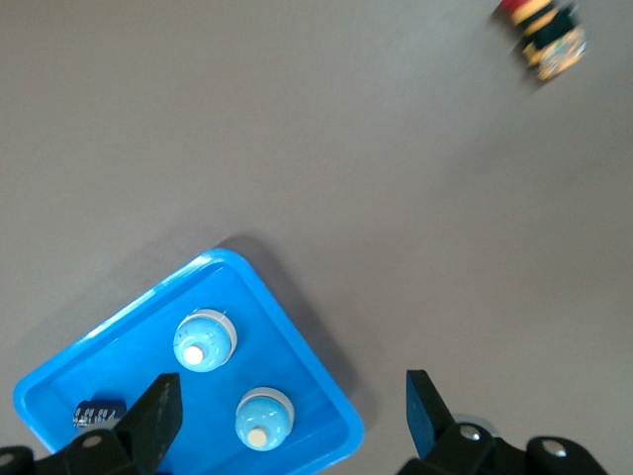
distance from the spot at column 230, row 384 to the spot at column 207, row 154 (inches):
10.0
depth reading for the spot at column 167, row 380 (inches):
5.5
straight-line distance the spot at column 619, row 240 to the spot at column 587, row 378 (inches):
5.8
